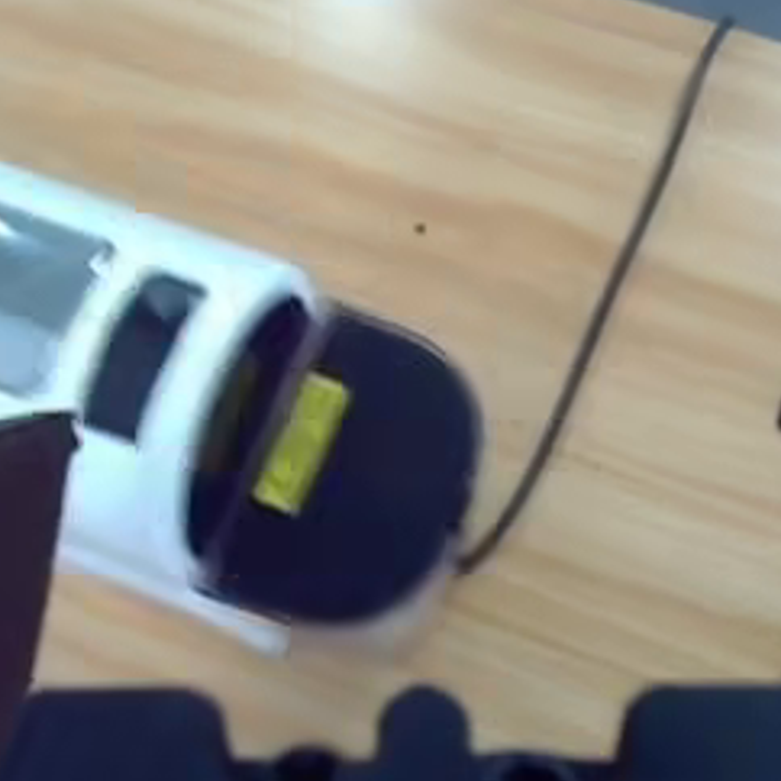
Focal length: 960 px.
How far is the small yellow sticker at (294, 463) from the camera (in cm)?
31.1
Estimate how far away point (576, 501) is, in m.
0.470
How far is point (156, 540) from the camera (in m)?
0.271
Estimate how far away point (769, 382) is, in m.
0.485
